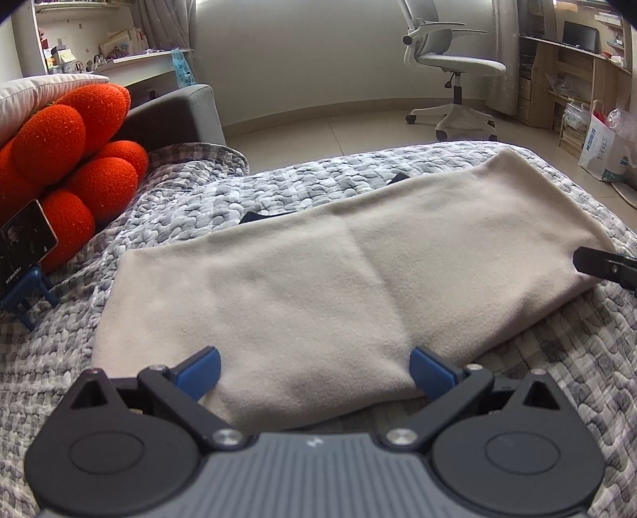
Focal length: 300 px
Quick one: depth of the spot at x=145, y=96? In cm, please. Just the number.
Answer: 133.1
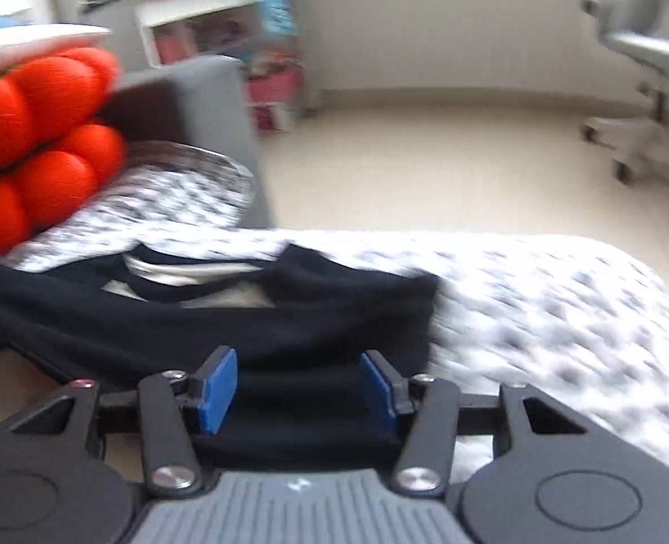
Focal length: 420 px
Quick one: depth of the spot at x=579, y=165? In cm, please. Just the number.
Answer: 124.8
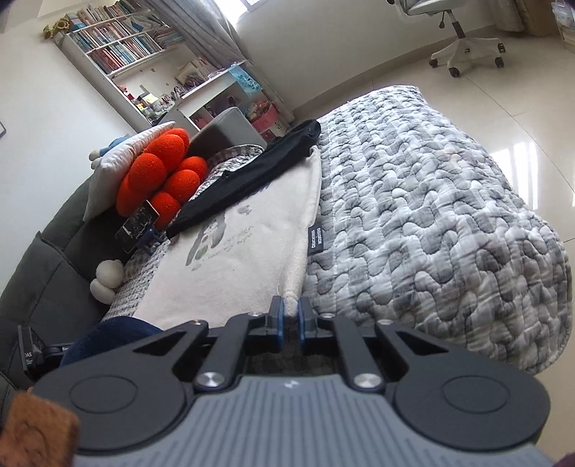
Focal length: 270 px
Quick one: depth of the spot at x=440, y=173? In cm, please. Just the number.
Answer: 21.2
